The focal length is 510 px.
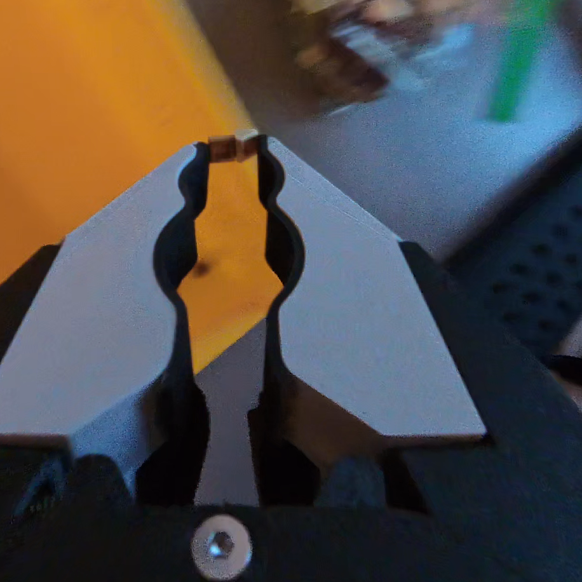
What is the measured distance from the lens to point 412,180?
32.4cm

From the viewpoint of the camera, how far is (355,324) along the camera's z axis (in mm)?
83

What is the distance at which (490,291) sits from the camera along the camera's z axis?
0.34 metres

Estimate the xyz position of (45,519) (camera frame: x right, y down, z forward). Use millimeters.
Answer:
(-26, 23, 56)

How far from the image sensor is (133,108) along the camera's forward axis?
0.22m

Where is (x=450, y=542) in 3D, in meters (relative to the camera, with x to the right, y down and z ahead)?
(0.015, 0.023, 0.058)

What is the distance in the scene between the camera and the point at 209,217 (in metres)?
0.23

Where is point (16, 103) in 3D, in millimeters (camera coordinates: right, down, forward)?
(-127, -87, 213)

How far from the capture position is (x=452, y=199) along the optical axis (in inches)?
13.43

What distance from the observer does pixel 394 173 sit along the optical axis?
12.49 inches

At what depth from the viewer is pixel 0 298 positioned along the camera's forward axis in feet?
0.27

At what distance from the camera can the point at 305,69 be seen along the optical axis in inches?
10.78
